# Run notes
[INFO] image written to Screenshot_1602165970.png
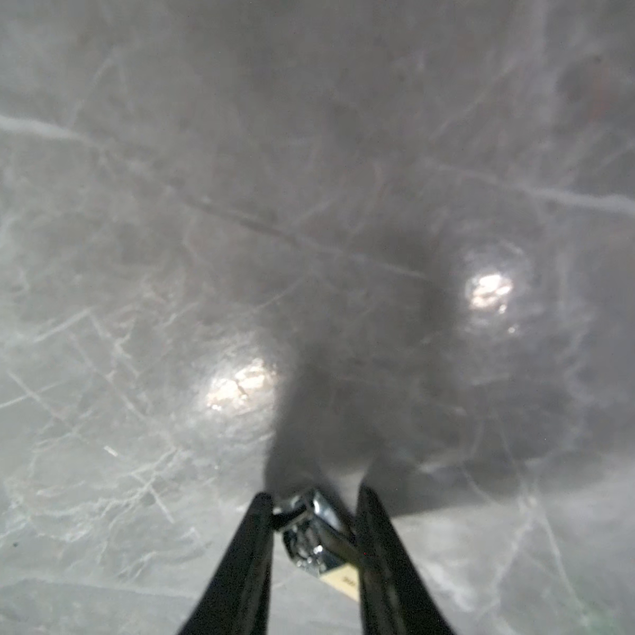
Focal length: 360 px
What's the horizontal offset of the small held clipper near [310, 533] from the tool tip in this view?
right 3 mm

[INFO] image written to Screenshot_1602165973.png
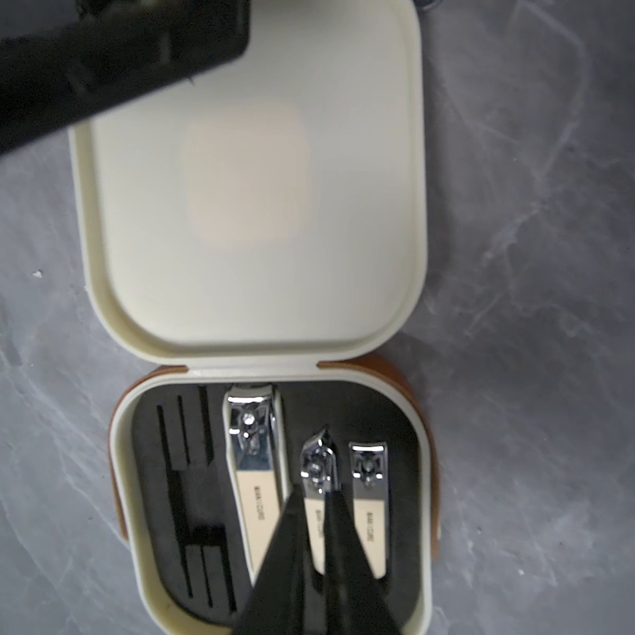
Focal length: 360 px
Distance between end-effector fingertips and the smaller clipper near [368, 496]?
30 mm

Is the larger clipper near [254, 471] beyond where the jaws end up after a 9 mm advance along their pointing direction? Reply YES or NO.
YES

